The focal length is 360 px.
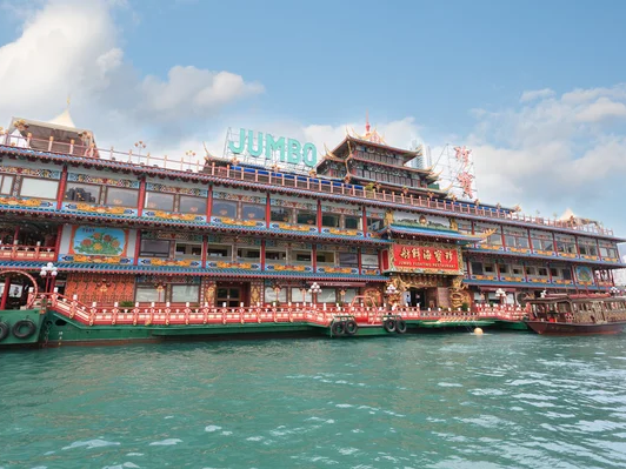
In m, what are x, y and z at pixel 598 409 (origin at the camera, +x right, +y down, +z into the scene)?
(6.95, 4.28, 9.09)

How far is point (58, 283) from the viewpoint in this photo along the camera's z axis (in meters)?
22.0

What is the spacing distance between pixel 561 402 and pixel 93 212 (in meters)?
25.2

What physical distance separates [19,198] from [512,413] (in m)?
27.0

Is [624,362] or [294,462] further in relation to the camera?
[624,362]

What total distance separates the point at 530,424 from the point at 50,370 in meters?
14.5

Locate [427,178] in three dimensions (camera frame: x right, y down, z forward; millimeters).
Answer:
(13471, -6663, 43104)

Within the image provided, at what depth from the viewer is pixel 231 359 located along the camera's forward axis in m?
15.2

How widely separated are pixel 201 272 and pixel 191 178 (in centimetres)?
687

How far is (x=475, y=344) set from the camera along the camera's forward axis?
21.0 meters

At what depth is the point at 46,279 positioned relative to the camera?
849 inches

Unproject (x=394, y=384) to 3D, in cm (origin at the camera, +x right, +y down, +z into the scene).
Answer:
(252, 466, 1127)

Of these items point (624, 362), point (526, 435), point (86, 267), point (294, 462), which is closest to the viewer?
point (294, 462)

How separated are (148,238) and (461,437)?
74.2 ft

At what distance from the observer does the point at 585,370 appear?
13.9 meters

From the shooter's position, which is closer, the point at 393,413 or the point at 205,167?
the point at 393,413

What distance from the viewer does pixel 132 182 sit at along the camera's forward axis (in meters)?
24.6

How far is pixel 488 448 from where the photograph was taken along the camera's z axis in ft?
22.1

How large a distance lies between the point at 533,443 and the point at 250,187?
2384 cm

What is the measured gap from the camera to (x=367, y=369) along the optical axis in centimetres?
1344

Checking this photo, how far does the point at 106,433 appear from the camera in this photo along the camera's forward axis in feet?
22.9

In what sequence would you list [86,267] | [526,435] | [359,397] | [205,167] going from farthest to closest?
[205,167], [86,267], [359,397], [526,435]

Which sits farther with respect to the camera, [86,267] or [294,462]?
[86,267]
